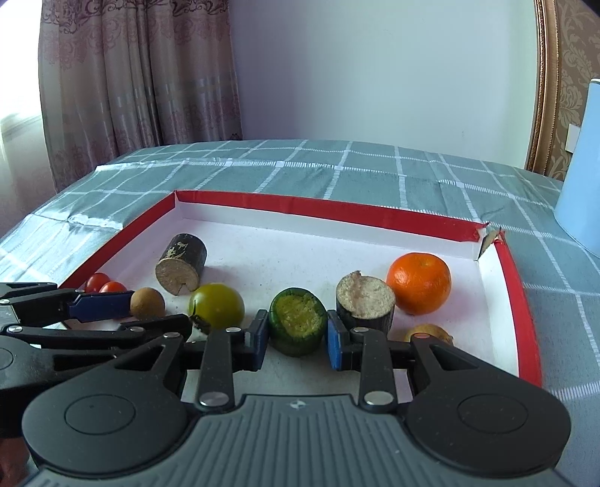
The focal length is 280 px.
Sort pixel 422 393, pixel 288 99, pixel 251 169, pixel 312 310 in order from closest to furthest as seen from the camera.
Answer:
1. pixel 422 393
2. pixel 312 310
3. pixel 251 169
4. pixel 288 99

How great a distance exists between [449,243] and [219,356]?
206mm

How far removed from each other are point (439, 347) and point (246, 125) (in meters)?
1.339

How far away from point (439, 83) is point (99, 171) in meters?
1.035

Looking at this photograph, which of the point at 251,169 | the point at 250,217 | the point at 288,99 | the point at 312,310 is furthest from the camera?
the point at 288,99

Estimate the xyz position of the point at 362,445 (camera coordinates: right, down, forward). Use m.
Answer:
(0.012, 0.037, 0.042)

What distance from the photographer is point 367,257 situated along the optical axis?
22.2 cm

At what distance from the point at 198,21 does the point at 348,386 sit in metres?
1.307

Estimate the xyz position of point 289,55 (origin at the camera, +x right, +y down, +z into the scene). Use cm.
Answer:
(-3.3, -78.3, 93.2)

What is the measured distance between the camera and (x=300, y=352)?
0.132 metres

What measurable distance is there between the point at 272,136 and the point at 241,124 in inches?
7.31

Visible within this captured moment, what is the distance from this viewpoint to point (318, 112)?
3.369 ft

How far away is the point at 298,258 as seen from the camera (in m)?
0.228

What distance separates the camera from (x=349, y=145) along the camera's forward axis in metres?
0.498

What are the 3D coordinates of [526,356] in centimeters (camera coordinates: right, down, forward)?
(12.6, 5.9, 10.7)

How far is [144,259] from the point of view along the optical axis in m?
0.237

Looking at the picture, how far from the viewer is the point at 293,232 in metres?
0.255

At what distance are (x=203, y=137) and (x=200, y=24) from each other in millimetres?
529

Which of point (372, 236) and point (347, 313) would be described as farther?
point (372, 236)

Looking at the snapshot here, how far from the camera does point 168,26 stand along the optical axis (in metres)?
0.684

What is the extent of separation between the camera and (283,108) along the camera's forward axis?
1090 millimetres

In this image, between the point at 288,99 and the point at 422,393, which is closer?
the point at 422,393

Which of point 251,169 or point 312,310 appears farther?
point 251,169
